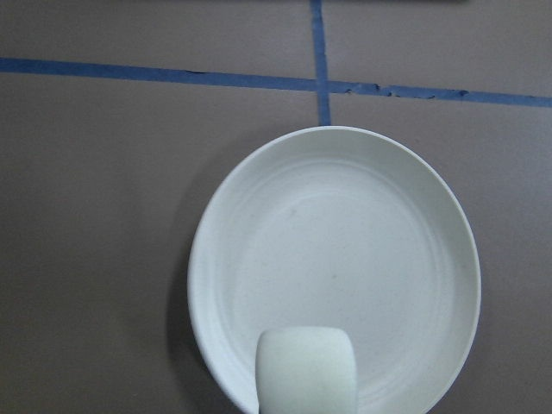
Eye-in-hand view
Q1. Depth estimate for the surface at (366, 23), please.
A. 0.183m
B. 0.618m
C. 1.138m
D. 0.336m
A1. D

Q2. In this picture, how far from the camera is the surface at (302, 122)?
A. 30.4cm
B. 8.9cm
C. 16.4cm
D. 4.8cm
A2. A

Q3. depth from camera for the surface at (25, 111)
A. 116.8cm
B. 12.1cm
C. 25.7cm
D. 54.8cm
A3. C

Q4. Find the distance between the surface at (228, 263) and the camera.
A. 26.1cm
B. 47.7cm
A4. A

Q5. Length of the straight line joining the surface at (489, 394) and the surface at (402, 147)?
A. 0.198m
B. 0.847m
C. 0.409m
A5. A

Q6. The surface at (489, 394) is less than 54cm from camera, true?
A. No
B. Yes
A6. B

